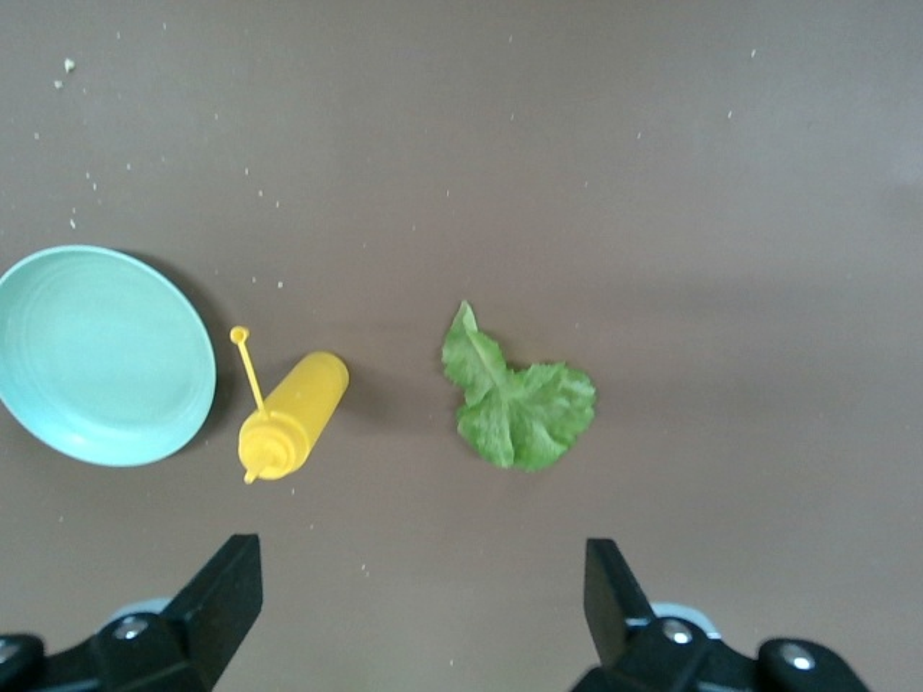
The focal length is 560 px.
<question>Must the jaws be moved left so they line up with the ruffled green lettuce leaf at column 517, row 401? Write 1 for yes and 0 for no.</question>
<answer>0</answer>
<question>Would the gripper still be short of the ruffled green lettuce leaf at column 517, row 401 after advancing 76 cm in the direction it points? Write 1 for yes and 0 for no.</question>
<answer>0</answer>
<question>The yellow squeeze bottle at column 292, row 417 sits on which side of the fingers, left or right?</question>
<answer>Left</answer>
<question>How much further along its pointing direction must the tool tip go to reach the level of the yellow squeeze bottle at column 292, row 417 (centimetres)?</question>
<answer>21.1 cm</answer>
